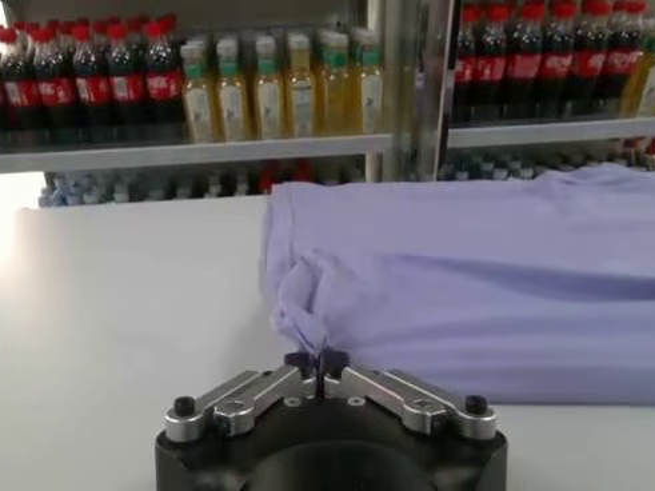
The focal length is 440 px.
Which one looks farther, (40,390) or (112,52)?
(112,52)

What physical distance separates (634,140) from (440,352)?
1295 mm

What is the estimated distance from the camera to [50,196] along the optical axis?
110.0cm

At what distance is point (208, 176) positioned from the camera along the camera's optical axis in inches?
46.05

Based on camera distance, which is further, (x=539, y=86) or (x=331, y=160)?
(x=331, y=160)

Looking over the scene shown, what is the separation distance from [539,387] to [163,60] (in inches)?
34.23

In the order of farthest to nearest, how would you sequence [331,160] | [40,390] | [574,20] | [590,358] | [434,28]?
1. [331,160]
2. [574,20]
3. [434,28]
4. [590,358]
5. [40,390]

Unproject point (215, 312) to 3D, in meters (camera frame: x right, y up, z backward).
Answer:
(-0.071, -0.042, -0.271)

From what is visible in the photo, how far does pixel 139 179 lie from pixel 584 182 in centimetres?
101.3

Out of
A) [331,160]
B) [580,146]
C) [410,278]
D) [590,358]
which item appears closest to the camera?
[590,358]

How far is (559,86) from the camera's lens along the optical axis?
3.269 feet

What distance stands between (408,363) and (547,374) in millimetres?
72

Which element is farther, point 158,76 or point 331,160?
point 331,160

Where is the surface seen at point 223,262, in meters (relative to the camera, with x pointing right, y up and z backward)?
(-0.079, -0.013, -0.325)

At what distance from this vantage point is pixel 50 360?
9.02 inches

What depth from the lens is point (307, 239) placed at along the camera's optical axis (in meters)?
0.356

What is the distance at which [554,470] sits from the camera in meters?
0.184

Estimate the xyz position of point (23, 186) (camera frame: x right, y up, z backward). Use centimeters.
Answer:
(-90.7, 17.7, -123.1)

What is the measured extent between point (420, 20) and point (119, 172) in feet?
2.653

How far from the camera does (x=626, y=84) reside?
3.403 feet

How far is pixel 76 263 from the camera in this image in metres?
0.320

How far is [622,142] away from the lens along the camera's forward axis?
4.185 feet

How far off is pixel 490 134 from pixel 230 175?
2.118 feet
